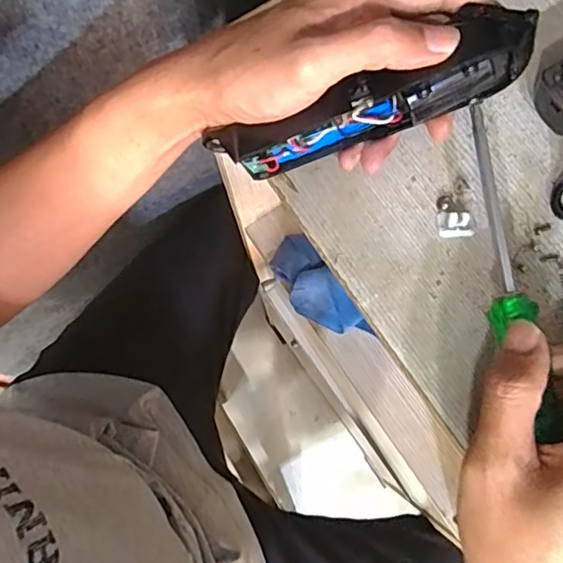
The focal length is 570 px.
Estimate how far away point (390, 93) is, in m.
0.276
